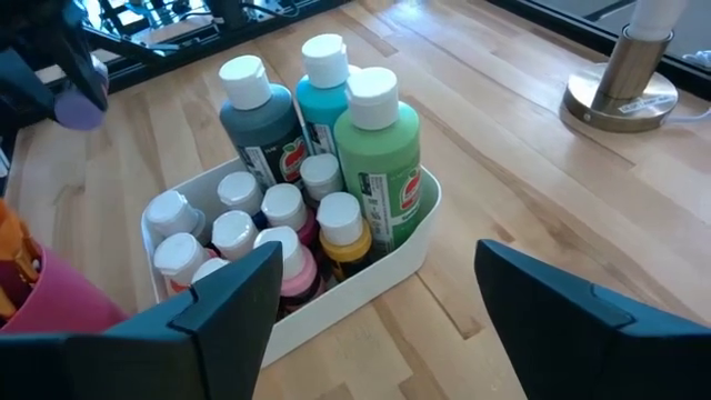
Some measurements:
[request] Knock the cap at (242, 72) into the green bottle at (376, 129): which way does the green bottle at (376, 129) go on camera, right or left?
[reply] right
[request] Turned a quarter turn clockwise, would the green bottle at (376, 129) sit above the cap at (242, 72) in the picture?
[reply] no
